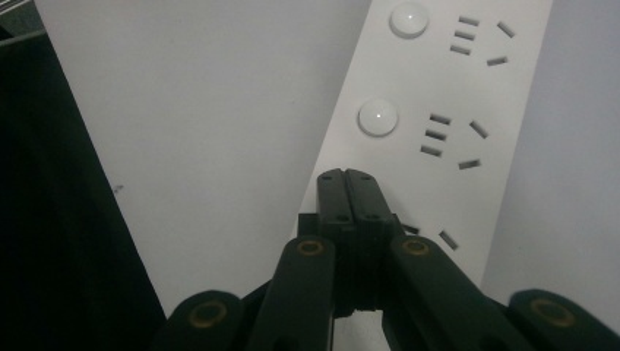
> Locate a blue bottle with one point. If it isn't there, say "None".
None
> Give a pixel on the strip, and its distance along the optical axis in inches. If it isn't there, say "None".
[437, 117], 4.7 in
